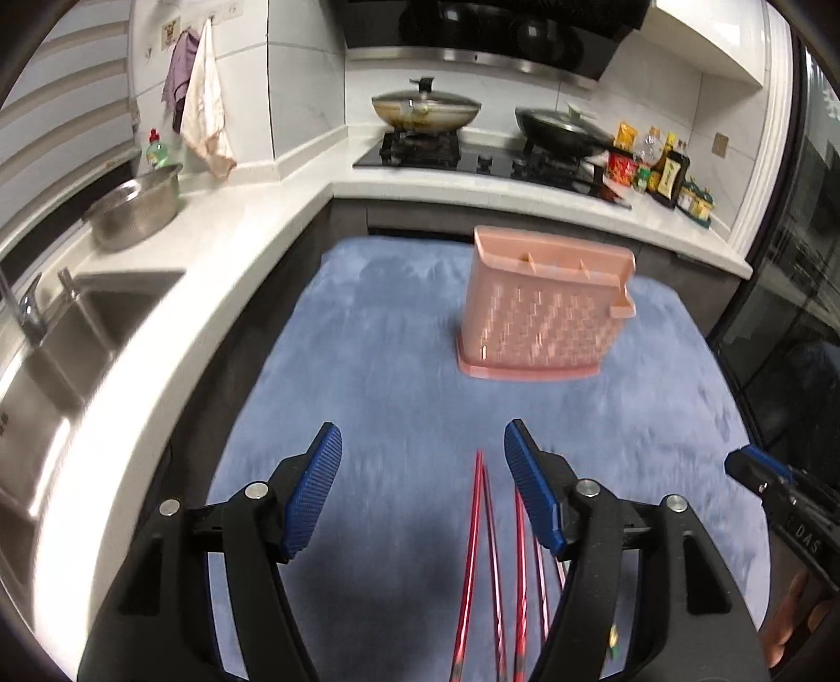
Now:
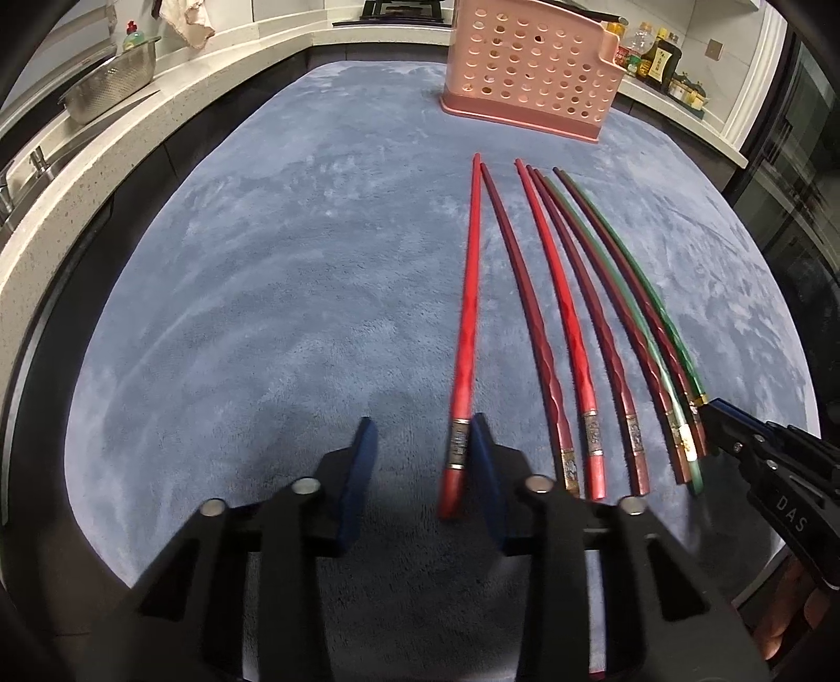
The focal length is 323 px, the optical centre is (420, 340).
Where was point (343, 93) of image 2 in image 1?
[365, 323]
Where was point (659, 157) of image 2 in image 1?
[657, 354]
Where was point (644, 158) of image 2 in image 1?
[642, 370]
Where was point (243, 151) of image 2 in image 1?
[283, 416]
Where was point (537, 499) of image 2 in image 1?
on the gripper
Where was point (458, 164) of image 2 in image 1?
[465, 466]
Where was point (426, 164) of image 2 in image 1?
[439, 469]
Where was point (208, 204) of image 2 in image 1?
hidden
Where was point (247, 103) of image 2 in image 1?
[272, 291]
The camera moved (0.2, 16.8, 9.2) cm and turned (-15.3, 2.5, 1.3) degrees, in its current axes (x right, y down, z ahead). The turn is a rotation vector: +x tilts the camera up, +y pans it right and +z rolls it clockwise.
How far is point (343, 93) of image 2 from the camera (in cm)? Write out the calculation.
In image 1: (365, 323)
Lens distortion: too large to triangulate
Depth ≈ 29.0 cm
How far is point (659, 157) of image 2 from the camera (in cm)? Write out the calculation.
In image 1: (657, 354)
Lens distortion: too large to triangulate
Depth ≈ 31.0 cm
